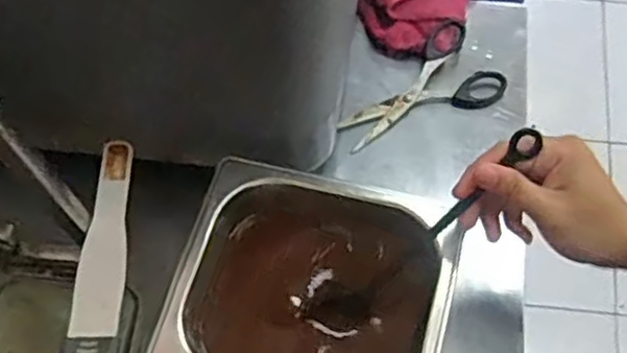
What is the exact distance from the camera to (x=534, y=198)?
0.419m

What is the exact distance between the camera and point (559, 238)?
422mm

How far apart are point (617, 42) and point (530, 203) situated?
1.451 metres

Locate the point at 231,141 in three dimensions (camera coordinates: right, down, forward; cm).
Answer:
(-6.6, -2.7, 58.3)

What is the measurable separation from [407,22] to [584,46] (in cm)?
121.3

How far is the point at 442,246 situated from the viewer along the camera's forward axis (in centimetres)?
45.8

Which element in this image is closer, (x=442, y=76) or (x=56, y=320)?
(x=56, y=320)

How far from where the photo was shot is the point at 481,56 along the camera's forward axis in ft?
2.154

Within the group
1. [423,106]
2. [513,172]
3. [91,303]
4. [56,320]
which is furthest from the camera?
[423,106]

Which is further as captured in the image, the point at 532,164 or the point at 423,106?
the point at 423,106

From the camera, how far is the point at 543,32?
172.0cm

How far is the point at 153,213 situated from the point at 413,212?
24.0 cm

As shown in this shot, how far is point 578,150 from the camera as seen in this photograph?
16.70 inches

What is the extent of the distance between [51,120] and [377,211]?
25.7 cm

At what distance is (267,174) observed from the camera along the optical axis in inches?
19.66

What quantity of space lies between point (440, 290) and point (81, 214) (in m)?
0.250

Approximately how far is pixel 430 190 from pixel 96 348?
29.7 cm

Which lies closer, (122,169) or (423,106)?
(122,169)

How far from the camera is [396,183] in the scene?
61.2 cm

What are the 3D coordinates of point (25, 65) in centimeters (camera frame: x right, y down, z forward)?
(-20.3, -7.7, 52.5)

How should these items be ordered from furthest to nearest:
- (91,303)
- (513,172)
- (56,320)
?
(56,320) → (91,303) → (513,172)

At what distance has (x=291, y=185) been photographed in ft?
1.624

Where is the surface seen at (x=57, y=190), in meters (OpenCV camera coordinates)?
(-0.165, 0.010, 0.472)
